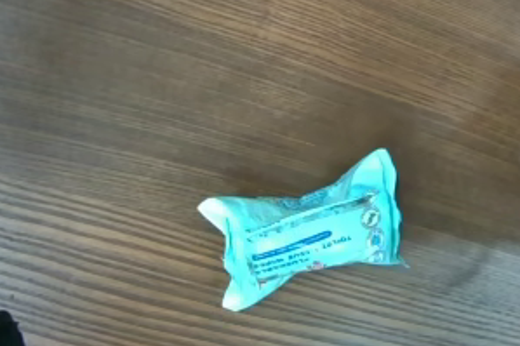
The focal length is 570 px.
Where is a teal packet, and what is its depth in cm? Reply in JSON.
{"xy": [327, 228], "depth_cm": 33.6}
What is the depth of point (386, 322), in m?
0.405
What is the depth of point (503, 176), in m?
0.416
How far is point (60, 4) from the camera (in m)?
0.325
